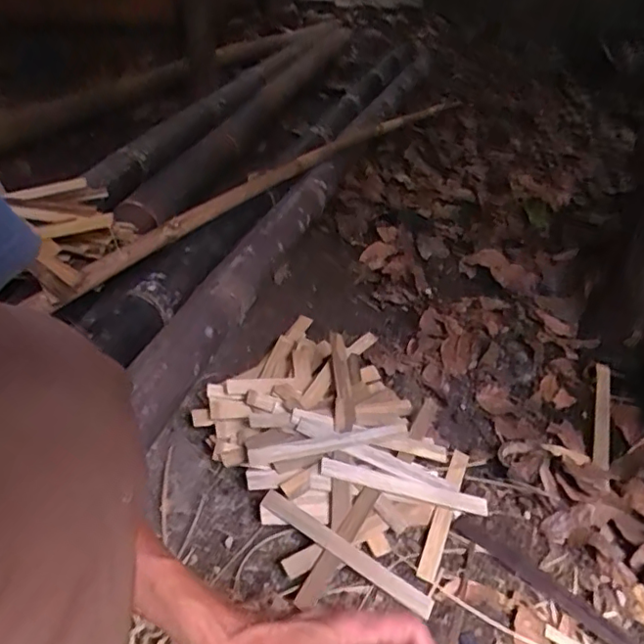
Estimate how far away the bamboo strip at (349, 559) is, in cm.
68.6
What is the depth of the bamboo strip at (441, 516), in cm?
75.9
